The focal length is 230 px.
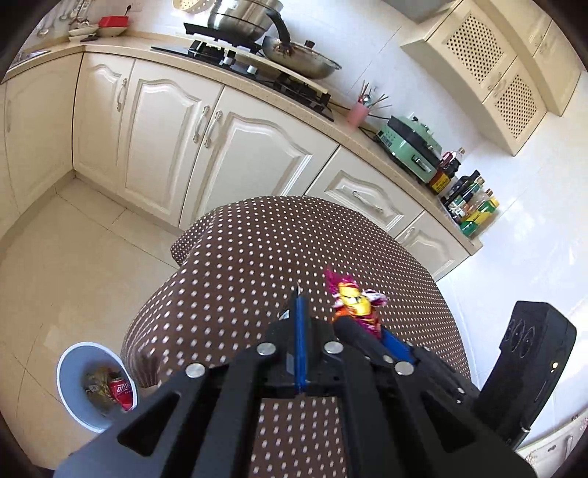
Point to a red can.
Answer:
(123, 392)

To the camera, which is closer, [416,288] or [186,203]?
[416,288]

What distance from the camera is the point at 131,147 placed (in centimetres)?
67.4

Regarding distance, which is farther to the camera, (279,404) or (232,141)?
(232,141)

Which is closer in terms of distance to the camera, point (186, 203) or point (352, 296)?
point (352, 296)

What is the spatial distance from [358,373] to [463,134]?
148.3 centimetres

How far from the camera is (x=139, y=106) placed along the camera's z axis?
55.9cm

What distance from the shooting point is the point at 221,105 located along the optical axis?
0.574 metres

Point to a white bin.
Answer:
(74,397)

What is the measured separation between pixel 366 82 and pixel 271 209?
3.368 feet

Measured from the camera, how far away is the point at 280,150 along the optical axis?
66.8cm

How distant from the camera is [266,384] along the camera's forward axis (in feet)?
0.218

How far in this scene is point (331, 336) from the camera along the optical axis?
0.090 meters

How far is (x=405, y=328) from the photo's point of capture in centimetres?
30.7

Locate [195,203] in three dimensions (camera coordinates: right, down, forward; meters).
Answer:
(-0.406, -0.170, 0.840)

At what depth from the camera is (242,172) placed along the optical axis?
732 millimetres

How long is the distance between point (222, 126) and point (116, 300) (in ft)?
2.487

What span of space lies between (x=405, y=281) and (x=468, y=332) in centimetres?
68.6

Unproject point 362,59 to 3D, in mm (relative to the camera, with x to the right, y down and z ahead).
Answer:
(327, -923, 803)
